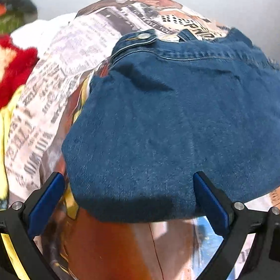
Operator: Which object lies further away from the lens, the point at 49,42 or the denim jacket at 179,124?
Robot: point at 49,42
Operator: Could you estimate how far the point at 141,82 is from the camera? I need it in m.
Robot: 0.166
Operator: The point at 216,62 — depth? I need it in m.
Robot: 0.185
